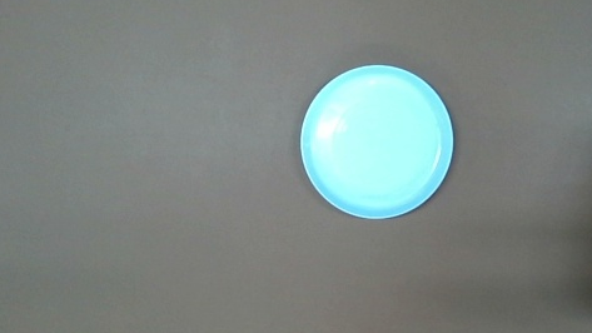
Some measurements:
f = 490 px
Q1. Check whether the width of the light blue plate is under 100 mm. True or false?
A1. false

Q2. depth of the light blue plate
A2. about 603 mm

